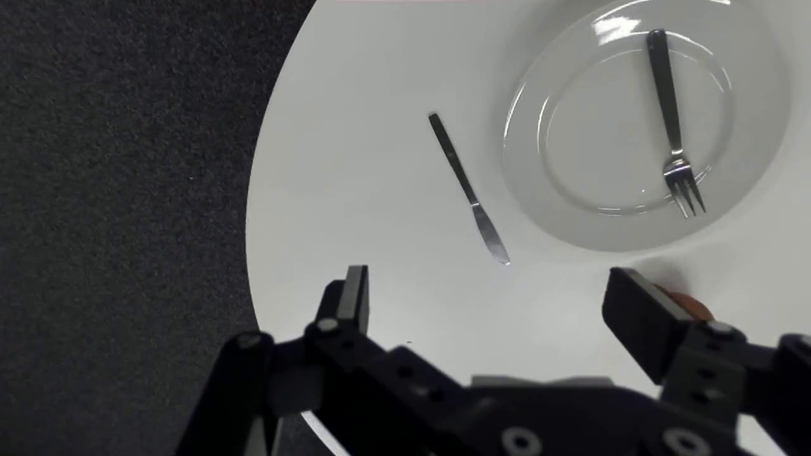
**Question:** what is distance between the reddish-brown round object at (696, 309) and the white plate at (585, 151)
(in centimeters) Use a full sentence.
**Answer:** Measured point to point, the reddish-brown round object at (696, 309) and the white plate at (585, 151) are 21.1 cm apart.

